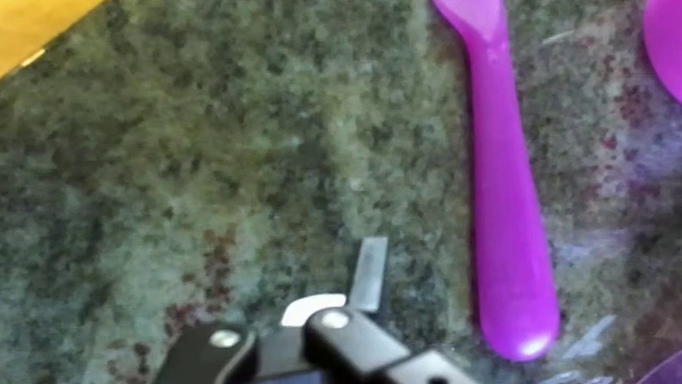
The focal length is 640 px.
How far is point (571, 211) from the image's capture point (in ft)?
0.60

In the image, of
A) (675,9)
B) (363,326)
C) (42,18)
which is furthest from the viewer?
(42,18)

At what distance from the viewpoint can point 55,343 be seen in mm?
167

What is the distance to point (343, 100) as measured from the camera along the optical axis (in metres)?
0.18

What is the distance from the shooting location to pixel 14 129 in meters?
0.18

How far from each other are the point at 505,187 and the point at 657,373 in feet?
0.23

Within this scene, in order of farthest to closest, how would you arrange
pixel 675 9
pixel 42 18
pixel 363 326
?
pixel 42 18 → pixel 675 9 → pixel 363 326

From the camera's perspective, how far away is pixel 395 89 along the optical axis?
0.606 ft

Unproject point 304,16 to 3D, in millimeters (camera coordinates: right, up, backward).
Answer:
(-10, 50, -187)

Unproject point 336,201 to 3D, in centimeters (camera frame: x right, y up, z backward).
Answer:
(-0.1, -0.3, -17.8)

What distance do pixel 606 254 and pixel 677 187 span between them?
32mm

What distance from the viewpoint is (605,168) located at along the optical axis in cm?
18.5

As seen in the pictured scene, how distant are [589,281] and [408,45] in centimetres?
8.7

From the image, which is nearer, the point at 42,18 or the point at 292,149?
the point at 292,149

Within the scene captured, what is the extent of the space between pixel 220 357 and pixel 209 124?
0.09 m

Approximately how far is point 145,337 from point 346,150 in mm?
71

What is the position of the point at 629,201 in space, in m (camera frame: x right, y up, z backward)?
(0.087, -0.003, -0.183)

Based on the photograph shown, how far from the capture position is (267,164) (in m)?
0.18

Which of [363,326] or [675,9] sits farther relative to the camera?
[675,9]

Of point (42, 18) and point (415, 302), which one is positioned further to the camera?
point (42, 18)

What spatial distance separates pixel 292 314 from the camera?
0.17 metres

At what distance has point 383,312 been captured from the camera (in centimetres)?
13.3

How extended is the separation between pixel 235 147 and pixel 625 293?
0.12 m
